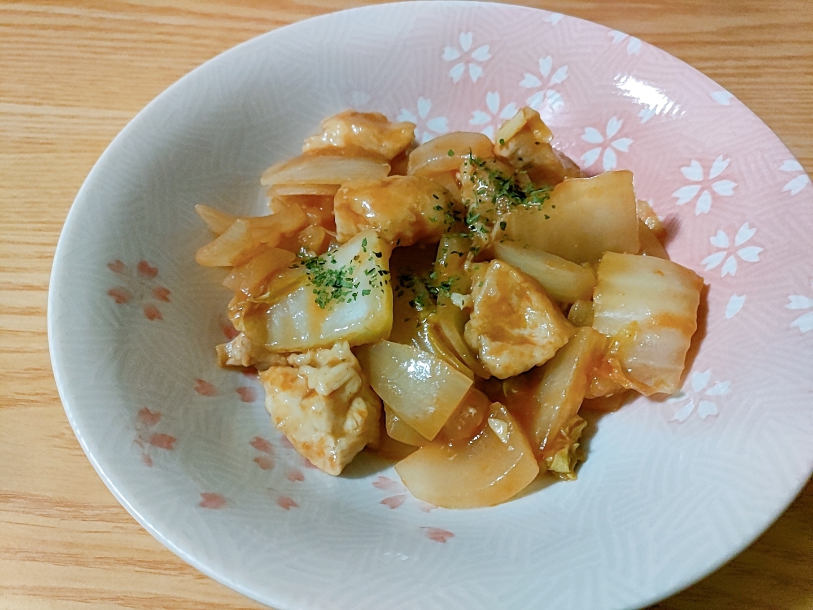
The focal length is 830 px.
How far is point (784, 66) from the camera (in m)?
0.32
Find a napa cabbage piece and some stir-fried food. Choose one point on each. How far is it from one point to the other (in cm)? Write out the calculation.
Napa cabbage piece: pixel (563, 402), depth ≈ 22.7 cm
Stir-fried food: pixel (448, 303), depth ≈ 24.3 cm
Difference across the image ≈ 4.1 cm
Depth difference = 24.3 - 22.7 = 1.6 cm
Distance = sqrt(difference across the image^2 + depth difference^2) = sqrt(4.1^2 + 1.6^2) = 4.4 cm
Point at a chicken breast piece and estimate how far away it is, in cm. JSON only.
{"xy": [323, 405], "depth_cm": 22.6}
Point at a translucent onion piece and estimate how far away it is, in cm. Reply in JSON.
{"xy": [473, 466], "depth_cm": 22.4}
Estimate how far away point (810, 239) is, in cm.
22.2
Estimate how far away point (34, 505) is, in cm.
23.6
